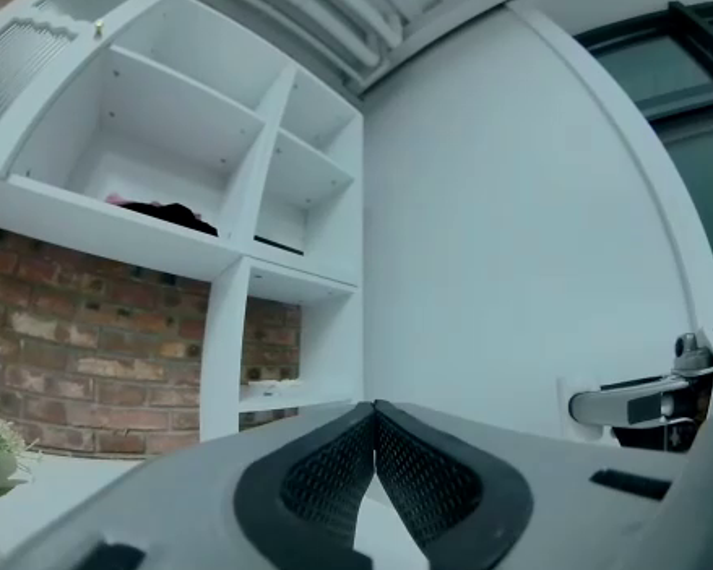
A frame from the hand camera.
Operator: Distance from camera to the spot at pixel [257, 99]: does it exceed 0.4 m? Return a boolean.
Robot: true
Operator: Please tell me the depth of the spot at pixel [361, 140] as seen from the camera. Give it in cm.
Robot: 75.0
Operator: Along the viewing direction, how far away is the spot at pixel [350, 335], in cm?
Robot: 57.1
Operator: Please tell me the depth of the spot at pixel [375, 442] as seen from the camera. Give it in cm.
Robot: 9.9
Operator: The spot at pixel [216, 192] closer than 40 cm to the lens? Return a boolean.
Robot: false
